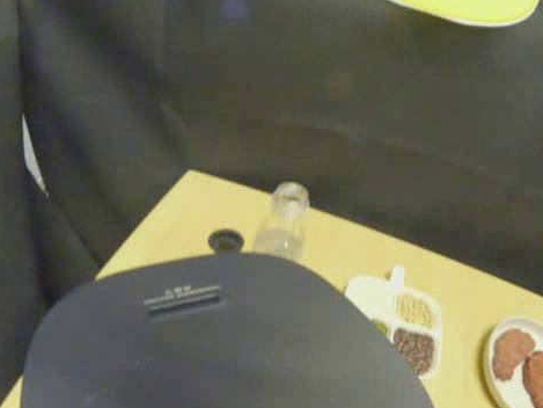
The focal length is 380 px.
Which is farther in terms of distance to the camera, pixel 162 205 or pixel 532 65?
pixel 162 205

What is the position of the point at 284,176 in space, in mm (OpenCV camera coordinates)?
(23, -57, 677)

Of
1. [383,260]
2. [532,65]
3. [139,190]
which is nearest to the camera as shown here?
[532,65]

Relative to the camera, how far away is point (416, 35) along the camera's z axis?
18.27 inches

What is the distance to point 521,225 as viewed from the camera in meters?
0.590

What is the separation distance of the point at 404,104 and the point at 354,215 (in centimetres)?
25.8

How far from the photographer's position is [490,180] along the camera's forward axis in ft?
1.852

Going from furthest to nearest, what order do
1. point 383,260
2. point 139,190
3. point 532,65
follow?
point 139,190, point 383,260, point 532,65

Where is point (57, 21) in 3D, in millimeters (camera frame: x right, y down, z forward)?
(-369, -398, 511)

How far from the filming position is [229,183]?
726mm

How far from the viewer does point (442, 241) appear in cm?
66.9

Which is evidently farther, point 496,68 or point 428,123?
point 428,123

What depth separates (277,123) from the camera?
616 millimetres

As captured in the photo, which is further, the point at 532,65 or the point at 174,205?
the point at 174,205

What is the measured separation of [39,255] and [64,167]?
249mm

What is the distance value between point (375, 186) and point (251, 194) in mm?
232

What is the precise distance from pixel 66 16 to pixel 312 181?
572 mm

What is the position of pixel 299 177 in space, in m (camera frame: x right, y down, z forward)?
(0.050, -0.055, 0.671)

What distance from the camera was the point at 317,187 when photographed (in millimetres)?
674

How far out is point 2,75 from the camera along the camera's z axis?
507mm

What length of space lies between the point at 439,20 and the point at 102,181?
732 mm

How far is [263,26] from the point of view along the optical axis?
1.686 ft

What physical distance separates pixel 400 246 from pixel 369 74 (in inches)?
13.81
